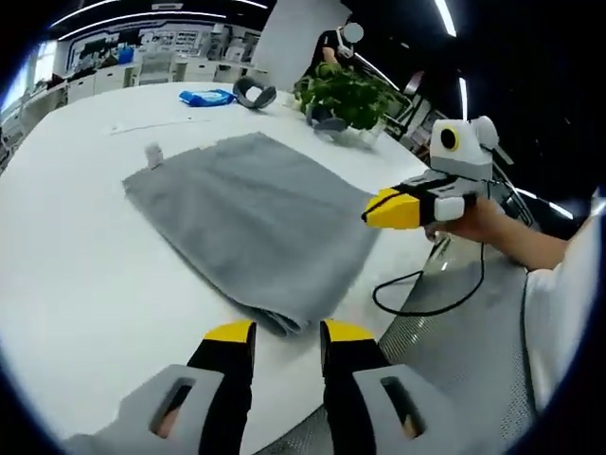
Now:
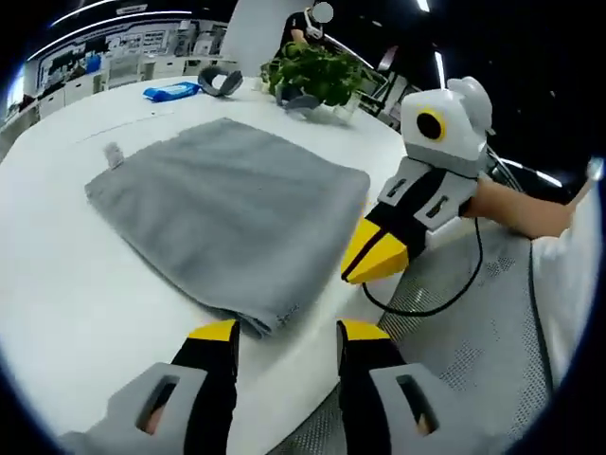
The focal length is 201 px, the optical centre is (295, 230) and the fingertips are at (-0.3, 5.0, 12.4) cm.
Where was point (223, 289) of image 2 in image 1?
[255, 291]
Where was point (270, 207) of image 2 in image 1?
[298, 223]
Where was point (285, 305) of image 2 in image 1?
[311, 309]
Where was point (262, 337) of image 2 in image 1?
[287, 335]
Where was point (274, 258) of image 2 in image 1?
[301, 269]
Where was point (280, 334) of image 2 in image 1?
[306, 333]
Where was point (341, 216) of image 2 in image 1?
[361, 238]
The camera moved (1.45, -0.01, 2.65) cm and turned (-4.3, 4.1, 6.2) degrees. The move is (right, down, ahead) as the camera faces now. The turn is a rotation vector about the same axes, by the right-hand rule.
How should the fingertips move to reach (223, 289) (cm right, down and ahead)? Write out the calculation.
Same point in image 1: (255, 291)
Lens distortion: too large to triangulate
Depth by eye ≈ 15.8 cm
Right of the camera ≈ -6.1 cm
Down from the camera ≈ 5.0 cm
From the fingertips = (right, down, depth) - fingertips = (-6.1, 5.0, 15.8) - (-0.3, 5.0, 12.4) = (-5.8, 0.0, 3.4) cm
Would closing now pinch that exact spot? no
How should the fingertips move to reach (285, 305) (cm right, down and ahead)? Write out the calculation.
Same point in image 1: (311, 309)
Lens distortion: too large to triangulate
Depth by eye ≈ 16.9 cm
Right of the camera ≈ -0.9 cm
Down from the camera ≈ 6.6 cm
From the fingertips = (right, down, depth) - fingertips = (-0.9, 6.6, 16.9) - (-0.3, 5.0, 12.4) = (-0.6, 1.6, 4.5) cm
Would closing now pinch that exact spot? no
